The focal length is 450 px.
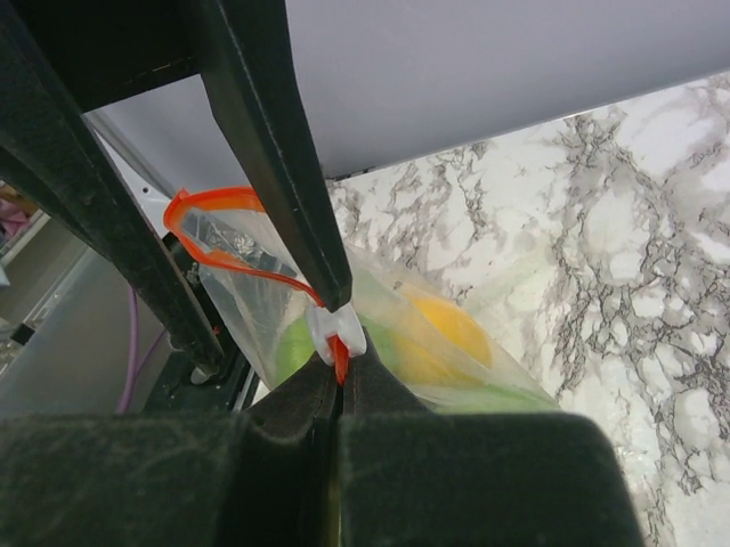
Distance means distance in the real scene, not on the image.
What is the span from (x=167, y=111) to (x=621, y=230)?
654mm

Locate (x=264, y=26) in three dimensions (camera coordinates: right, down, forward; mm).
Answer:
(-17, -41, 73)

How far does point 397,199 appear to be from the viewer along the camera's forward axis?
57.4cm

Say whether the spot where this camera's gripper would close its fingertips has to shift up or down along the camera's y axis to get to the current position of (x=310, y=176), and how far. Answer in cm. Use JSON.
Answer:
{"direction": "up", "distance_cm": 3.8}

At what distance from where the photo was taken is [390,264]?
0.491m

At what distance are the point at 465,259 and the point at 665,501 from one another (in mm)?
257

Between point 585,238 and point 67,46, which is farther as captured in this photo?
point 585,238

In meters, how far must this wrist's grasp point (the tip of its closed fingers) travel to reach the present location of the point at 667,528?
0.237

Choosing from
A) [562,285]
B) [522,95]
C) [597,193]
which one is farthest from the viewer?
[522,95]

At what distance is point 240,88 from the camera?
7.5cm

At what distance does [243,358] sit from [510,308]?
28.5 cm

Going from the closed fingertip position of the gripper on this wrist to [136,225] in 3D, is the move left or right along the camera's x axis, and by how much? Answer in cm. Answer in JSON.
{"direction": "left", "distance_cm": 3.1}

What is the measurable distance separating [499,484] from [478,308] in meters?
0.388

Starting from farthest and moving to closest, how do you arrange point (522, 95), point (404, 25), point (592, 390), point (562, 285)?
point (522, 95)
point (404, 25)
point (562, 285)
point (592, 390)

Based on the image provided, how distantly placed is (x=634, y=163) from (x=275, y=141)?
470mm

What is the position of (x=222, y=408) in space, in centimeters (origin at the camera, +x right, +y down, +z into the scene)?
(-14.9, 13.6, 45.8)

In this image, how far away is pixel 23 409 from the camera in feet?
1.995

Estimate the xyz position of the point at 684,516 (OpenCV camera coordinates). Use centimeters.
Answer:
(17.9, 13.6, 25.0)

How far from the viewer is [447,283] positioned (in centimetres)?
44.4

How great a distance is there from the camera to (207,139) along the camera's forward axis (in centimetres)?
72.3

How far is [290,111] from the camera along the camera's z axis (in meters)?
0.078

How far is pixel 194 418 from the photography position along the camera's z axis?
34 mm

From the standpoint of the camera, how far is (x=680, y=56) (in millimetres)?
516

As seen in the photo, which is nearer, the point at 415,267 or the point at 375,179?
the point at 415,267

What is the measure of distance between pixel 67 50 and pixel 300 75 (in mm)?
562

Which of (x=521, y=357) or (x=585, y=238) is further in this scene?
(x=585, y=238)

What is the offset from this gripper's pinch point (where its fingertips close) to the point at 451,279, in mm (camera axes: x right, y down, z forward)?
(88, -16, 296)
